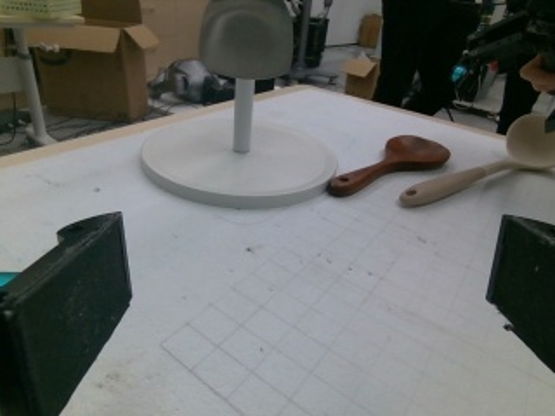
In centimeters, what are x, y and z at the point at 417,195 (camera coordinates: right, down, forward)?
(13.2, -1.2, 35.7)

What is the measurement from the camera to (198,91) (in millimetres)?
2488

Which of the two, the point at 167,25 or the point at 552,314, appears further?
the point at 167,25

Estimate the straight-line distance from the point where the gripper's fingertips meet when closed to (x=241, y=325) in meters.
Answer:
0.123

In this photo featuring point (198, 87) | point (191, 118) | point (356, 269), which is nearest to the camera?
point (356, 269)

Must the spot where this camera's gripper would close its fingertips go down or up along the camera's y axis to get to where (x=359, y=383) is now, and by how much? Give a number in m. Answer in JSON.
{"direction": "down", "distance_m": 0.083}

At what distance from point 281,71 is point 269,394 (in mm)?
262

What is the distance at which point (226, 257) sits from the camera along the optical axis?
269mm

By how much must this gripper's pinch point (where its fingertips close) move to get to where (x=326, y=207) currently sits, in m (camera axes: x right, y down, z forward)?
(0.038, -0.008, 0.232)

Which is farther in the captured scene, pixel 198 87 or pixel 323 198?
pixel 198 87

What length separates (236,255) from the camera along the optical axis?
271mm

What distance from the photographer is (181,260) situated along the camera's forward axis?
0.260 metres

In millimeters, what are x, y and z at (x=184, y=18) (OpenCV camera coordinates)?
(-719, -1471, 2887)

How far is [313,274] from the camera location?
0.862 feet

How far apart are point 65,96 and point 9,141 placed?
45.8 centimetres

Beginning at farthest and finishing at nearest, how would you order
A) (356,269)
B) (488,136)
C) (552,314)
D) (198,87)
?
1. (198,87)
2. (488,136)
3. (356,269)
4. (552,314)

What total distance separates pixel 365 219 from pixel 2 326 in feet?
1.005

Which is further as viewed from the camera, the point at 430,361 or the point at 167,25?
the point at 167,25

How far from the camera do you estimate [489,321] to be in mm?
241

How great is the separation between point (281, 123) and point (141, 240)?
31.7cm

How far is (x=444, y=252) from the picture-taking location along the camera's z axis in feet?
0.999

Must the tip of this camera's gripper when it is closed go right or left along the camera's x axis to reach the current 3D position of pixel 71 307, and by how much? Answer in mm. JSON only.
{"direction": "left", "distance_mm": 45}

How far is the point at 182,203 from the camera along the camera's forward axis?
1.062 feet

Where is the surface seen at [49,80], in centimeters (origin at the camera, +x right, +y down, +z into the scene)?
(-129.2, -72.2, 209.3)

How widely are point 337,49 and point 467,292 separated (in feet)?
18.555

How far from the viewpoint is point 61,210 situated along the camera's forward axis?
0.296m

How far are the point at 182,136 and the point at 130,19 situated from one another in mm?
2126
